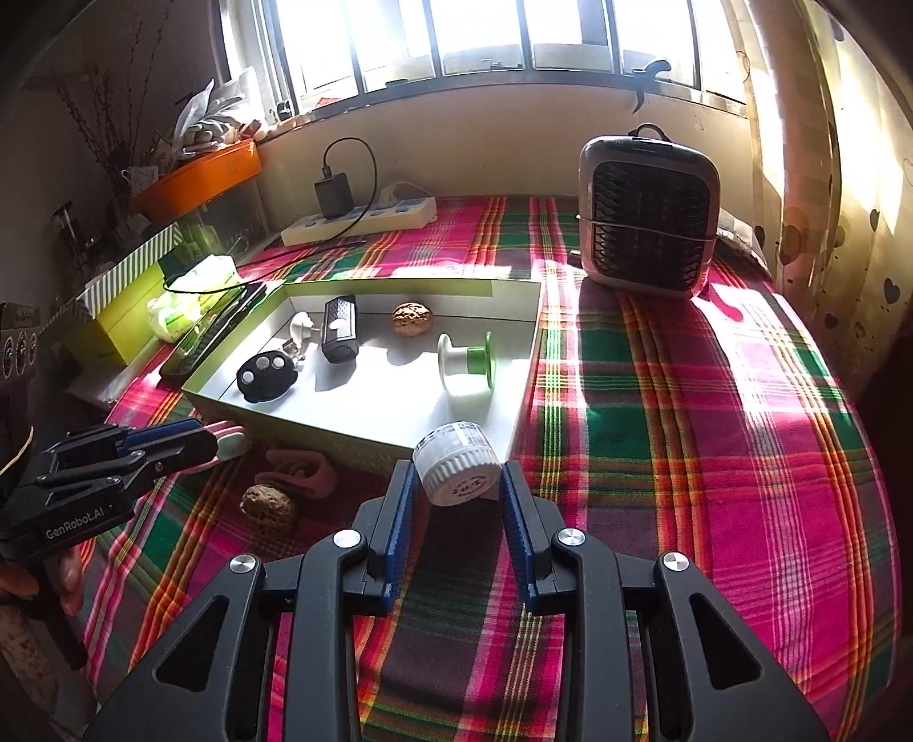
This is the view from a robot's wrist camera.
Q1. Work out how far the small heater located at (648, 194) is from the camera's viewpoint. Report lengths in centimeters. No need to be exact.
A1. approx. 21 cm

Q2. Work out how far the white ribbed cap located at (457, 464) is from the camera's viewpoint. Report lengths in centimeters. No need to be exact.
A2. approx. 11 cm

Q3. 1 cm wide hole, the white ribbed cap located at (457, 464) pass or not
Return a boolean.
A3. false

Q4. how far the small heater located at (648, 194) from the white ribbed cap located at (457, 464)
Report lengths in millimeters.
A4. approx. 240 mm

